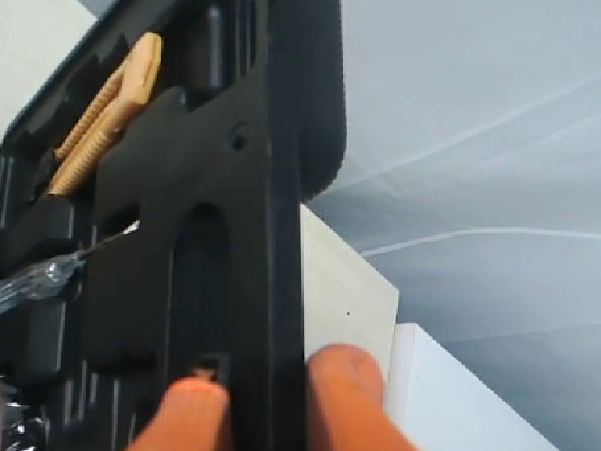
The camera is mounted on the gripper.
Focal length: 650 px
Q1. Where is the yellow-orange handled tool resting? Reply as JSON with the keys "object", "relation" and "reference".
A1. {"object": "yellow-orange handled tool", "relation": "in", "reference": "black moulded tray"}

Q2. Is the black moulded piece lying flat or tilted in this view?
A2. Tilted

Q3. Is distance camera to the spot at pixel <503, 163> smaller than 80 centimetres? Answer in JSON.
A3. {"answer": true}

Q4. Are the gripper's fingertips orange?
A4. Yes, they are

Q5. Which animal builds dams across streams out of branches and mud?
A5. The beaver

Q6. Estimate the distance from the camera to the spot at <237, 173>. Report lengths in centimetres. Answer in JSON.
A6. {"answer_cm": 11.9}

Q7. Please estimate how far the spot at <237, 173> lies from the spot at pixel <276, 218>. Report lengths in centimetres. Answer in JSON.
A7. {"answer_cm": 1.4}

